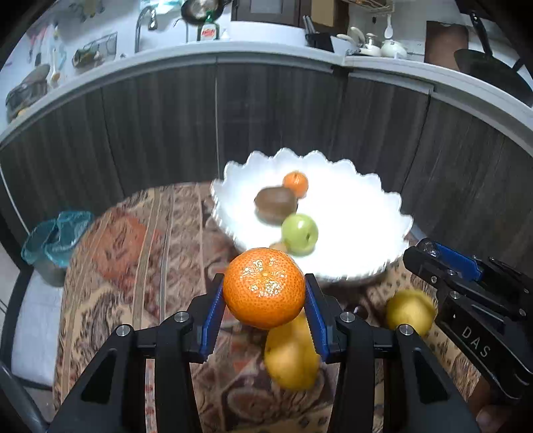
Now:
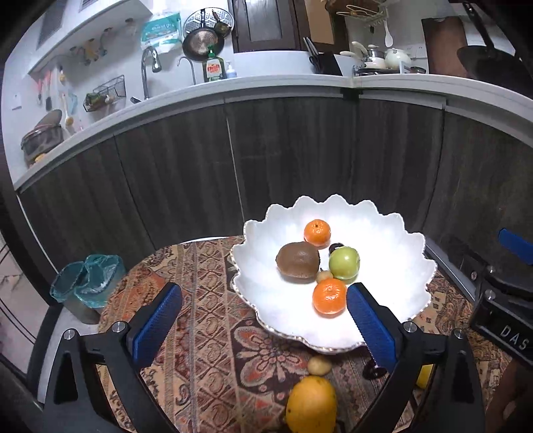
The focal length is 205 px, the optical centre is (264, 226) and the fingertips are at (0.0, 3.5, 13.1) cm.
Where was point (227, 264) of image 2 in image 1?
[203, 206]
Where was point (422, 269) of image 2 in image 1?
[398, 222]
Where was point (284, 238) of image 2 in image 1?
[263, 183]
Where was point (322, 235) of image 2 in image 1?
[300, 186]
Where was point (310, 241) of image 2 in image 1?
[289, 188]
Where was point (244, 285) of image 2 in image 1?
[224, 218]
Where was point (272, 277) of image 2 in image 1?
[250, 217]
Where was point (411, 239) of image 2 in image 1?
[388, 197]
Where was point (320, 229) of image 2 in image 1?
[298, 180]
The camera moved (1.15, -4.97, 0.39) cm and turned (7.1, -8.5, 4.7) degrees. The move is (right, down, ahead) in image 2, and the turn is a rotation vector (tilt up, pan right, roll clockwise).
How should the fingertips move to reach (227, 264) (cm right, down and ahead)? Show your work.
Same point in image 1: (203, 206)
Lens distortion: small
Corrected for the turn = (203, 206) rotated by (-7.1, 8.5, -4.7) degrees = (235, 235)
Parallax in y = 235 − 264 = -29 px
Pixels from centre = 235 − 226 = 9 px
Depth = (focal length × move down − pixels from centre × move ahead) / parallax = (205 × (-4.97) − 9 × 0.39) / (-29) = (-1018.85 − 3.51) / (-29) = -1022.36 / (-29) = 35.3 cm
Right of the camera ≈ -6.5 cm
Down from the camera ≈ 6.6 cm
Offset = (right, down, depth) − fingertips = (-6.5, 6.6, 35.3) − (0.0, 3.5, 13.1) = (-6.5, 3.1, 22.2) cm
Would closing now pinch that exact spot? no
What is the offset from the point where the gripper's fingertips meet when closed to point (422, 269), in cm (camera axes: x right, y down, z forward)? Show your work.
Same point in image 1: (398, 222)
Lens distortion: too large to triangulate
Estimated depth ≈ 20.9 cm
Right of the camera ≈ 21.2 cm
Down from the camera ≈ 5.8 cm
Offset = (right, down, depth) − fingertips = (21.2, 5.8, 20.9) − (0.0, 3.5, 13.1) = (21.2, 2.3, 7.8) cm
Would closing now pinch that exact spot? no
